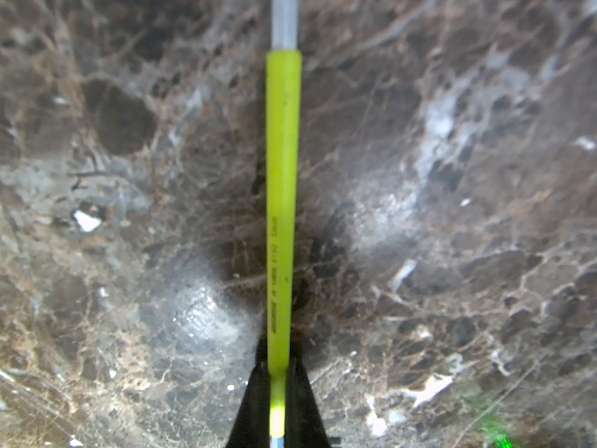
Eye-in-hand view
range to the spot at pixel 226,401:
10 centimetres.
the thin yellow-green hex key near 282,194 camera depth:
6 centimetres.
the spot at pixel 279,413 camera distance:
9 centimetres.
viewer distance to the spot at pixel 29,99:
5 centimetres.
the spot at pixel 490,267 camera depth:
8 centimetres.
